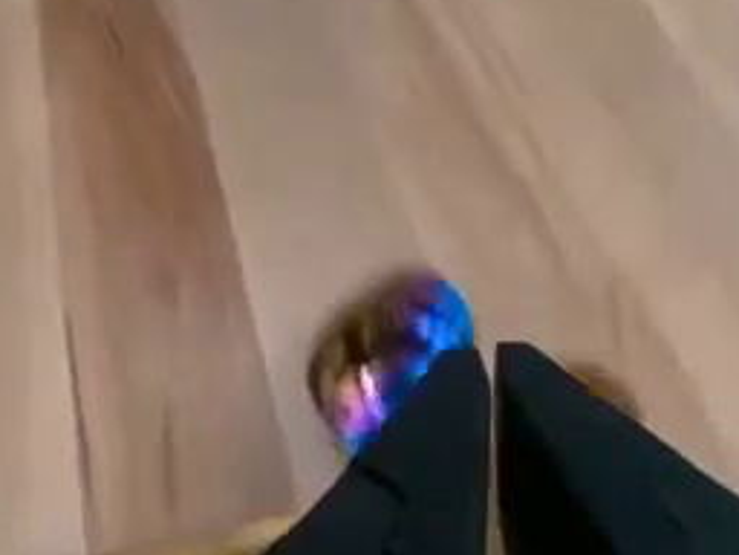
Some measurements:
Compared with the surface at (x=376, y=235), is the iridescent spoon seen at (x=396, y=345) farther from the camera?
No
Distance from the iridescent spoon seen at (x=396, y=345) to the surface at (x=624, y=140) (centimeters)?
It comes to 9.1 centimeters.
Depth of the surface at (x=287, y=351) from the viewer (centimeters)?
Roughly 21.9 centimeters.
What is the distance between the surface at (x=697, y=330) and the surface at (x=76, y=293), measured point to point (centimeters)?
About 14.9 centimeters.
